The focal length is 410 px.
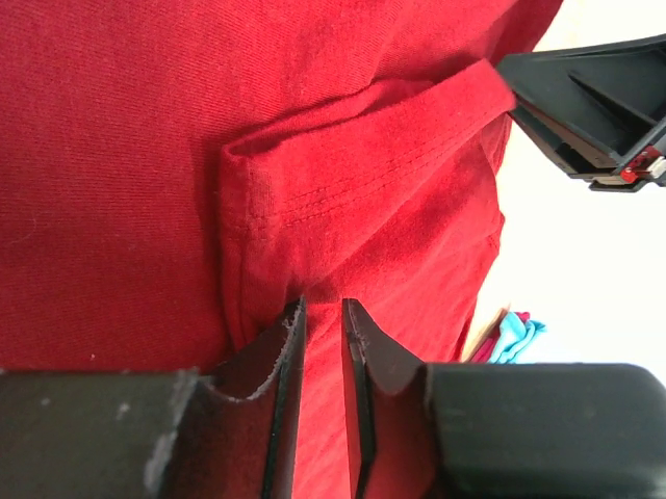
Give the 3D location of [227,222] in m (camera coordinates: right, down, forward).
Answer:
(-0.028, -0.008, 0.108)

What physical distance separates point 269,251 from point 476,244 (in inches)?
8.31

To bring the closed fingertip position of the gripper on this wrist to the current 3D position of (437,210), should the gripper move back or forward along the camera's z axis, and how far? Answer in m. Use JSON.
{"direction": "forward", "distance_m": 0.054}

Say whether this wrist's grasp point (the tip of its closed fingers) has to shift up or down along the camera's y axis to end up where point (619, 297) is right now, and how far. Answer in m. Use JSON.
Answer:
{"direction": "down", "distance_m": 0.038}

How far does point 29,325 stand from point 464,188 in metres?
0.200

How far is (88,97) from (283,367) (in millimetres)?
65

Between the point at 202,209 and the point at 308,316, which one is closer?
the point at 202,209

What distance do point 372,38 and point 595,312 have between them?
522 mm

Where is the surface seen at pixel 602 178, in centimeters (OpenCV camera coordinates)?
(14.8, -4.1, 22.3)

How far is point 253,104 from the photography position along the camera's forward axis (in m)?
0.108

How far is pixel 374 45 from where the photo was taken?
137 millimetres

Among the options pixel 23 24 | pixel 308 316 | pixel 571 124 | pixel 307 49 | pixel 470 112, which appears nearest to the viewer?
pixel 23 24

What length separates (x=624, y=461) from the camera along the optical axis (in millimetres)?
30

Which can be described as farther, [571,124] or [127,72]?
[571,124]

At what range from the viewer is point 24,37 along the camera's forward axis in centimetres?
6.8

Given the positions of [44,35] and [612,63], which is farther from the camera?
[612,63]

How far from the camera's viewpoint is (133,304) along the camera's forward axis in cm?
9.7

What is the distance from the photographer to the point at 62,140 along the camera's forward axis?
76 mm

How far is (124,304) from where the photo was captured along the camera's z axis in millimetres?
95

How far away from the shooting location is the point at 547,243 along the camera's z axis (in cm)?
52.2

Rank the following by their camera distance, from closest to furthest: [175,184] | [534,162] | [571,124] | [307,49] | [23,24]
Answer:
[23,24] < [175,184] < [307,49] < [571,124] < [534,162]

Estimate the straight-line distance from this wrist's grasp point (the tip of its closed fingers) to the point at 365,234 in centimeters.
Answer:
2.9

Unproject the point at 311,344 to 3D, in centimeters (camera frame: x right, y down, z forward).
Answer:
(-0.9, 3.5, 15.6)

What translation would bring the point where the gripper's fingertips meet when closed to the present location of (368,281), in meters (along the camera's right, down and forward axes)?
(0.018, -0.006, 0.020)

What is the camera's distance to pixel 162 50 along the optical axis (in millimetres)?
86

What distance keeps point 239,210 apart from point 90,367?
5.1 cm

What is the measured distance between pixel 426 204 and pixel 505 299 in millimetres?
332
